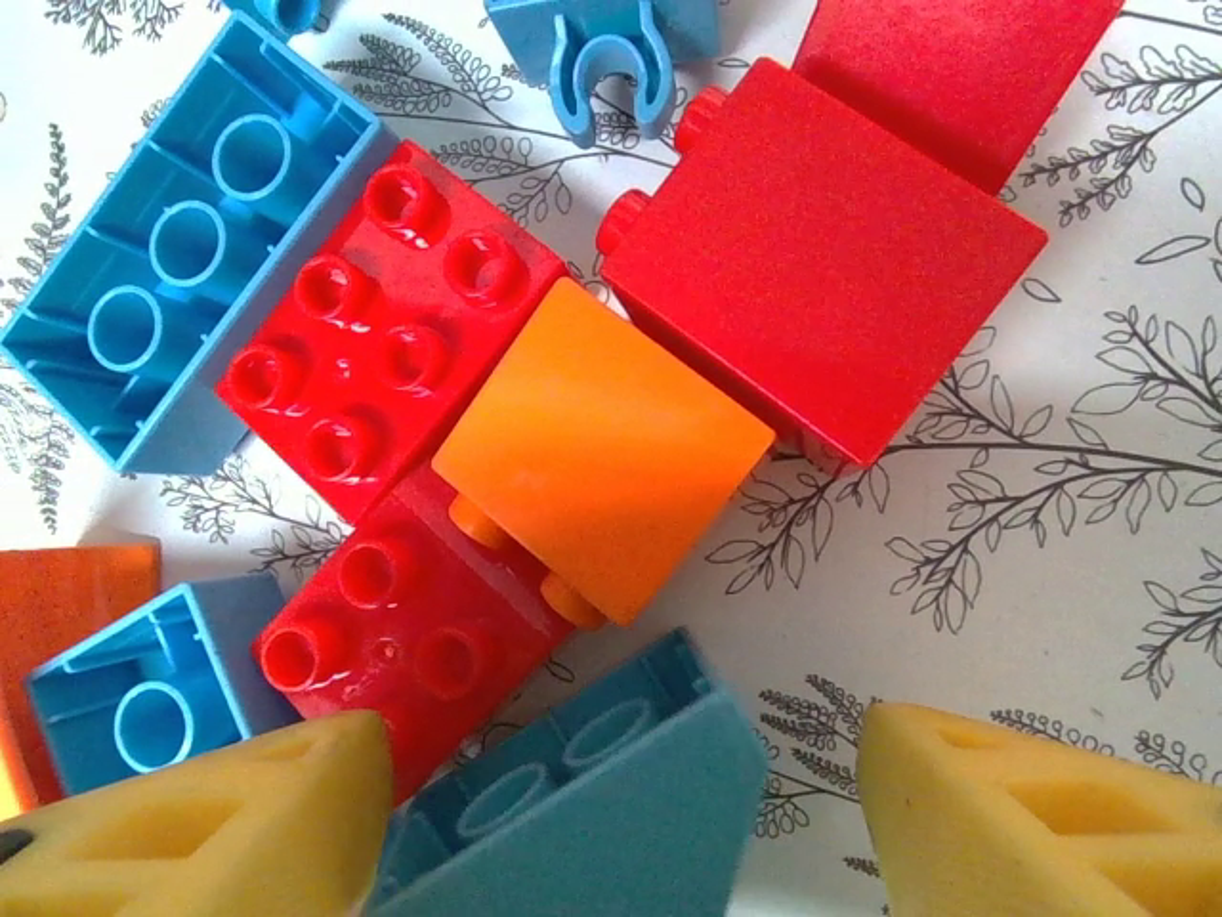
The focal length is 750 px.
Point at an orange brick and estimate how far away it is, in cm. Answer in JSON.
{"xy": [602, 440], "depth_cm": 8.5}
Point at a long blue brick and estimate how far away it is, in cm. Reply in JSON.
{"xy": [182, 268], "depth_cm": 11.2}
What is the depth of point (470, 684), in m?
0.097
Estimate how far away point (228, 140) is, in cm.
10.9
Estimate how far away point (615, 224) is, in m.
0.090
